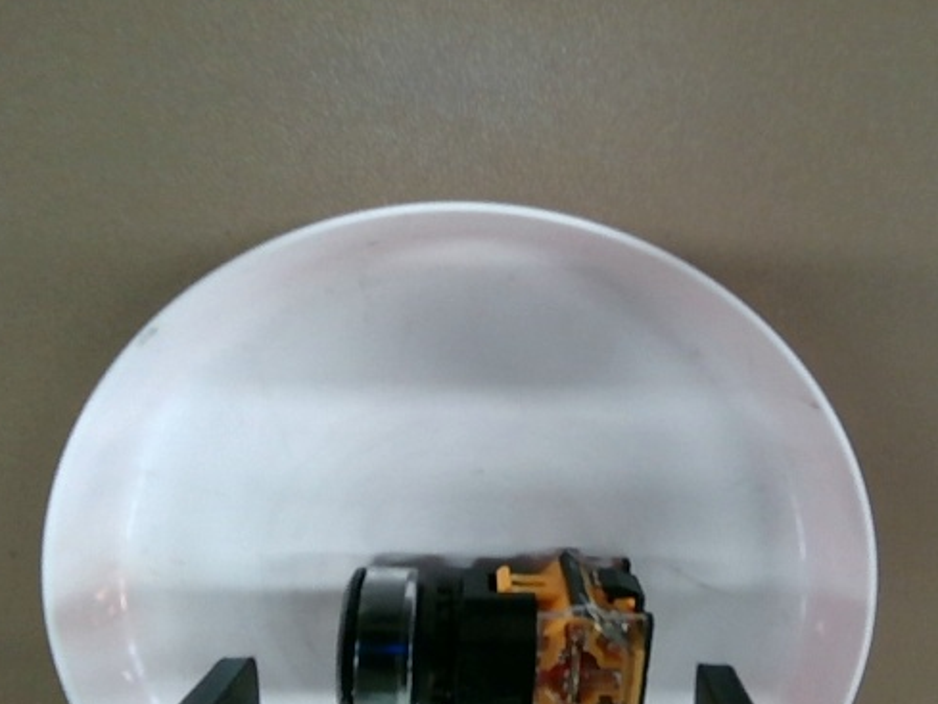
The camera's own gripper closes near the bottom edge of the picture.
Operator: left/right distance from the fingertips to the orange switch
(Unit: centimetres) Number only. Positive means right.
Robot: 0.4
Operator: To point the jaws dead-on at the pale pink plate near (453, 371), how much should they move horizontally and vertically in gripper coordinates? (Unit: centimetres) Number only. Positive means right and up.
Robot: (-0.7, 6.8)
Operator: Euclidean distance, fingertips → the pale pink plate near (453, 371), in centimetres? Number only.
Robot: 7.0
